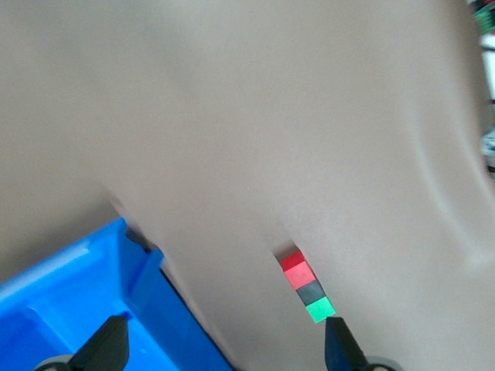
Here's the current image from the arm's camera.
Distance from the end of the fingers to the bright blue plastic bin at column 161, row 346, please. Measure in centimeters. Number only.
21.0

